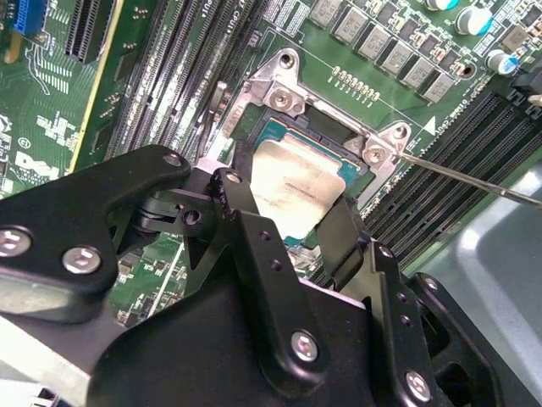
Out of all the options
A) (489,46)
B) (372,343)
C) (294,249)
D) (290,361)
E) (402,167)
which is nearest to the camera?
(290,361)

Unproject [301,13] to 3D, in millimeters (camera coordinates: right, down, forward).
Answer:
(12, -67, 119)

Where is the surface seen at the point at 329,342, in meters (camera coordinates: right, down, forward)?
(0.013, 0.032, 0.075)

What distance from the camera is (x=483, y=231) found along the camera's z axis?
16.5 centimetres

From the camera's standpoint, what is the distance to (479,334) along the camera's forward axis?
0.098 m

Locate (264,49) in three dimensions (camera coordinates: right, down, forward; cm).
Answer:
(-0.2, -5.7, 12.6)

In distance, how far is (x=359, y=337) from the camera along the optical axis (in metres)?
0.081

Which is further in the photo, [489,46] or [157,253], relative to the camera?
[157,253]

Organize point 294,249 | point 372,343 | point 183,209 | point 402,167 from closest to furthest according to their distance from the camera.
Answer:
point 372,343, point 183,209, point 402,167, point 294,249

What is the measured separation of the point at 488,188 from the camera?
0.331ft

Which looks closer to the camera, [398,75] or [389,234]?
[398,75]

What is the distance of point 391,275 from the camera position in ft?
0.340

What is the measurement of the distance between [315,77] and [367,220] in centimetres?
7.5

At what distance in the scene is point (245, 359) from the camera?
0.204 feet

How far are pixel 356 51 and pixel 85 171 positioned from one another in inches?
3.89

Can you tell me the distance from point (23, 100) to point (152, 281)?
111 millimetres

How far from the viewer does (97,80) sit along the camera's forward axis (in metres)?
0.101

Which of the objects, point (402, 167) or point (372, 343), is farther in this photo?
point (402, 167)

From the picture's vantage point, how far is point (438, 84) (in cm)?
12.5

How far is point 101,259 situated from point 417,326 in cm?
7.6

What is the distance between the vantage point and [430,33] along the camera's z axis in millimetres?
122

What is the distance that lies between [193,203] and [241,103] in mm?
54
